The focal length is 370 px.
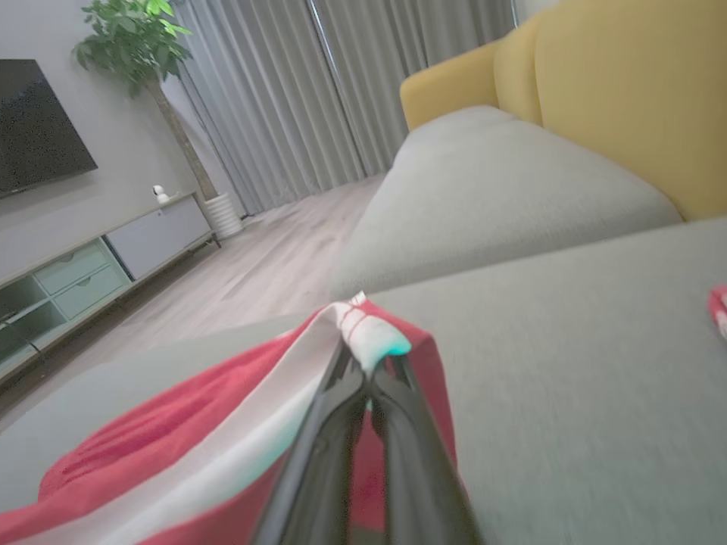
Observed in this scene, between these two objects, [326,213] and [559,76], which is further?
[326,213]

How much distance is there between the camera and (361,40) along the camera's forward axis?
129.21 inches

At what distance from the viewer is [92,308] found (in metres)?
2.04

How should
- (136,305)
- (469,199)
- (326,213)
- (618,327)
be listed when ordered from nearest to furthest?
(618,327)
(469,199)
(136,305)
(326,213)

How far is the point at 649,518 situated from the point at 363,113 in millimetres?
3722

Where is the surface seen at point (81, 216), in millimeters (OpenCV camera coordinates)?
(-1825, -366, 2431)

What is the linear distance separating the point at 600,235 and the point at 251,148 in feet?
12.60

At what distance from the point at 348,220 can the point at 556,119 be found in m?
1.41

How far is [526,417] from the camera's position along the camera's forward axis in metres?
0.21

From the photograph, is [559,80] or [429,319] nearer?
[429,319]

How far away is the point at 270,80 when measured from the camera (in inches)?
140.14

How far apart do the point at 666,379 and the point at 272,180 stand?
4.06 meters

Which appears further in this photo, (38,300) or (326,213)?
(326,213)

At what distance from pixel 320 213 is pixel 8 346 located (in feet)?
6.59

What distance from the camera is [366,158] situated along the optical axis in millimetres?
3689

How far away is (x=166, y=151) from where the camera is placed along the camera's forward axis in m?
3.24

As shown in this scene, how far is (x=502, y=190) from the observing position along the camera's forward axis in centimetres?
68.3

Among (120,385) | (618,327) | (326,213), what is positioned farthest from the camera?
(326,213)

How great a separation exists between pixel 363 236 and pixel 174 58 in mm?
3091

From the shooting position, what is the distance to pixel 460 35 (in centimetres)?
313.2

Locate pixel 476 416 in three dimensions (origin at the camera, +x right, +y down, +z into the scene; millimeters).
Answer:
(70, 89, 223)

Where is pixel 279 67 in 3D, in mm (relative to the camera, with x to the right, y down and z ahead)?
(-751, -1837, 3499)

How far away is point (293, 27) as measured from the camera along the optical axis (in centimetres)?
333.6
